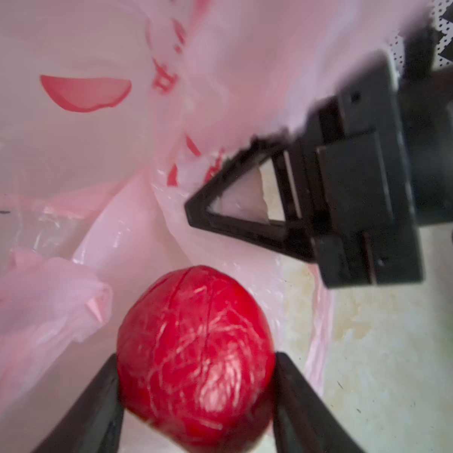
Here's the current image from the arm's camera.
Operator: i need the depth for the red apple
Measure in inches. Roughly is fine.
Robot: 3 in
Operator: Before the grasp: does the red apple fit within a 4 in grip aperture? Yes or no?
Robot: yes
